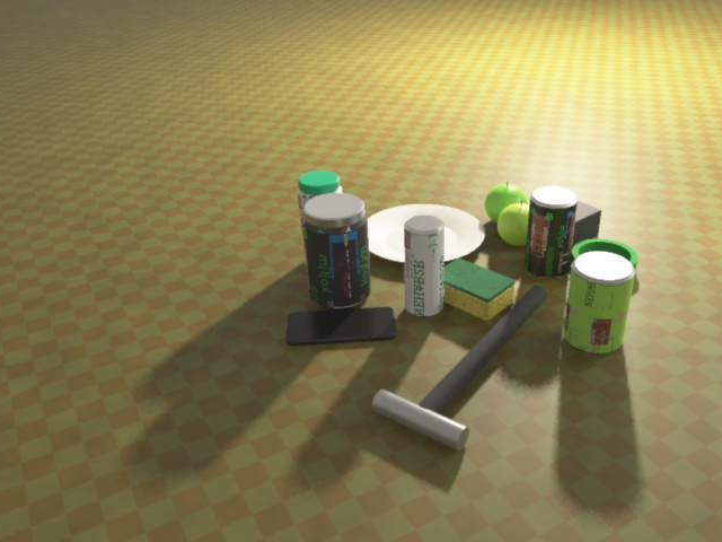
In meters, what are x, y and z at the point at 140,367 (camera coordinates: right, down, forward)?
(-0.278, 0.122, 0.906)

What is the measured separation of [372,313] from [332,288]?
65mm

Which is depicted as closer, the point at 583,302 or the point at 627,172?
the point at 583,302

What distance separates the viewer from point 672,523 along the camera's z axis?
66.1cm

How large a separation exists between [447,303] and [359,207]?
0.185 meters

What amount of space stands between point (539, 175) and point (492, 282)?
469 mm

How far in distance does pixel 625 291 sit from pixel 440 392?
0.254m

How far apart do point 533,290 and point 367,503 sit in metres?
0.406

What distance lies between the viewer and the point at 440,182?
1.354 meters

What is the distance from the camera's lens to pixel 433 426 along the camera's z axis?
0.757 meters

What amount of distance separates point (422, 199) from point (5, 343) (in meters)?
0.711

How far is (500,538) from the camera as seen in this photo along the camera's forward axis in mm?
658

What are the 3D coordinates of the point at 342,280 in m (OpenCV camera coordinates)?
(-0.025, 0.013, 0.968)

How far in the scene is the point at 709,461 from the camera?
72.4 centimetres

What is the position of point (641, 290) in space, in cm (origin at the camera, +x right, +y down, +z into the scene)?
(39.9, 2.8, 100.2)

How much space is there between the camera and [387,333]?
92.9cm

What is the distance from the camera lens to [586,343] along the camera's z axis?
876mm

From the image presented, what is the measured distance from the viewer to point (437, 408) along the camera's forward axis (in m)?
0.785

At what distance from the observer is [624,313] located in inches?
33.76
